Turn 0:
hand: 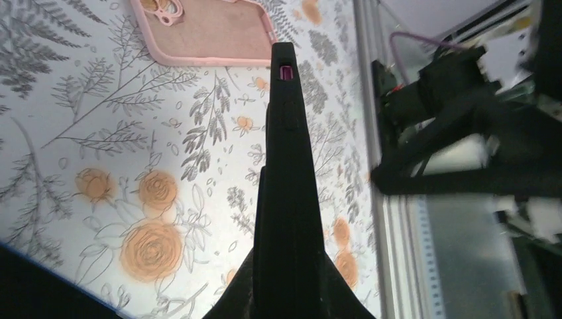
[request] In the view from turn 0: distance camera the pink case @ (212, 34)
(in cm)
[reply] 27.8
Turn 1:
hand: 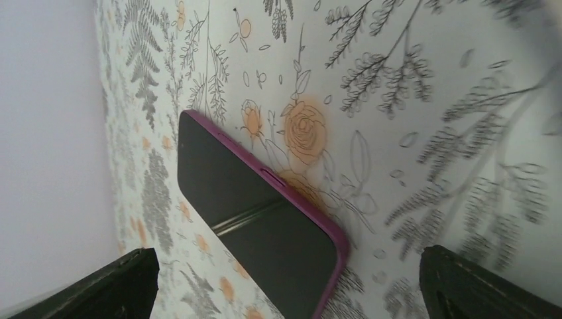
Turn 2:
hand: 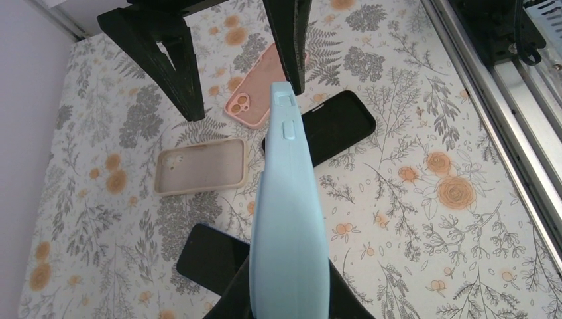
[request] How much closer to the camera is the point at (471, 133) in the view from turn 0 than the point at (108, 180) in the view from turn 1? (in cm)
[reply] 33.1
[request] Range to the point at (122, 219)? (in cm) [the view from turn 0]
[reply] 18.4
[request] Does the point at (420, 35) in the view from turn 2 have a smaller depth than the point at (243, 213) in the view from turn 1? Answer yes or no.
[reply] No
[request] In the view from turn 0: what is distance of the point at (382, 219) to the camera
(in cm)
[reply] 38.7
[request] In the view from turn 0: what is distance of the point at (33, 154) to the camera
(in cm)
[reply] 16.4
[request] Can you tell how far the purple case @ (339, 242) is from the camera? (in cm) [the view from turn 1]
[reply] 12.1
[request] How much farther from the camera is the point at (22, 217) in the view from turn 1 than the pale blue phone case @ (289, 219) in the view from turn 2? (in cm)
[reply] 34.4
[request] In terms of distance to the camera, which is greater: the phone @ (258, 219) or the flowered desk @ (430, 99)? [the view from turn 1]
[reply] phone
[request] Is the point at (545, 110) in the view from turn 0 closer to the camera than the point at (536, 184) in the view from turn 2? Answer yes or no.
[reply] Yes
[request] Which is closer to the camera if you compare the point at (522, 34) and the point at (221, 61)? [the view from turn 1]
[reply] point at (522, 34)
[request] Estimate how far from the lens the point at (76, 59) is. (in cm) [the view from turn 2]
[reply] 62.6
